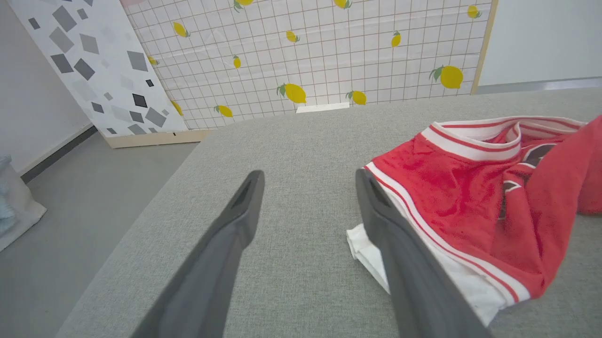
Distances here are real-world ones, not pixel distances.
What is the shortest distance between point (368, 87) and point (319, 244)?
2.685 feet

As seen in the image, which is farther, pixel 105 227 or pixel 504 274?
pixel 105 227

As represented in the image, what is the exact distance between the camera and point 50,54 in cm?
97.6

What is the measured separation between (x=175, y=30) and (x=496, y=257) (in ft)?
3.57

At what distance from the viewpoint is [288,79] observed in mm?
926

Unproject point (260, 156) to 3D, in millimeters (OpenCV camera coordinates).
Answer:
(-61, -6, 358)

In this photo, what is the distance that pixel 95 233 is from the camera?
86.9 cm

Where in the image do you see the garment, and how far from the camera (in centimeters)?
[470,187], 21.0 centimeters

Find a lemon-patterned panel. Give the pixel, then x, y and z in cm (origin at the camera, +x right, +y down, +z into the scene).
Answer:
(305,60), at (2.3, -37.9, 87.1)

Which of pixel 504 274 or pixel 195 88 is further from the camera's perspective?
pixel 195 88

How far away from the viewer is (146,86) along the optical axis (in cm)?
102.8

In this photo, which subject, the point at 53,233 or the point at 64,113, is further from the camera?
the point at 64,113

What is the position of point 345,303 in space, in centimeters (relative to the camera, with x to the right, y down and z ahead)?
(3.7, 11.6, 18.1)

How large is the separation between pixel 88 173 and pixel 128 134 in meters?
0.31

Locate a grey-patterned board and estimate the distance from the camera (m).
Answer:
(104, 71), 1.002 m

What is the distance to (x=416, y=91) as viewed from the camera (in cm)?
88.9

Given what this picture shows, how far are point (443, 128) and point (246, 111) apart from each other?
93.0 cm

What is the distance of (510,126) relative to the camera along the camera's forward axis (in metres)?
0.23

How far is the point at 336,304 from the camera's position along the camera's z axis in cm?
18.2

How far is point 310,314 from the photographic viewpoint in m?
0.18
